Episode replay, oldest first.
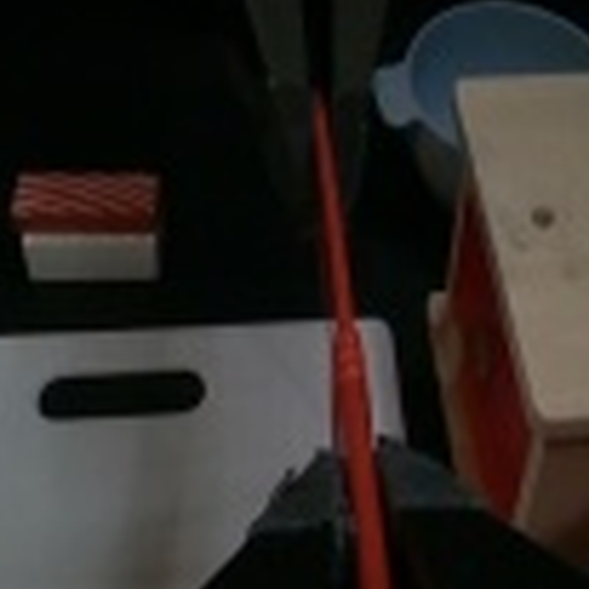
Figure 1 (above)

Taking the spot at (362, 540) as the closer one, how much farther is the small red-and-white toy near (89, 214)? 34.2 centimetres
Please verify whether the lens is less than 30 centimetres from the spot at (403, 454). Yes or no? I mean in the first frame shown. yes
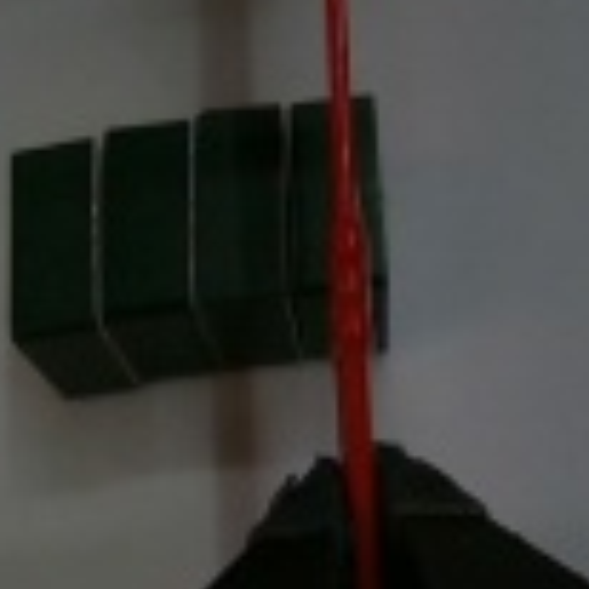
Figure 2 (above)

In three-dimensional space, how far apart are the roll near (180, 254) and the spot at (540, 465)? 9.6 centimetres
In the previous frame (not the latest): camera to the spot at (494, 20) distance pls 54.0 centimetres
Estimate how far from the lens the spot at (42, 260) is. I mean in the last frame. 20.9 centimetres
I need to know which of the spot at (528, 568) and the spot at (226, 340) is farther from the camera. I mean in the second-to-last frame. the spot at (226, 340)
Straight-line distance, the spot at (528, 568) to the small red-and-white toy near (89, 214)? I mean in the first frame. 38.3 centimetres
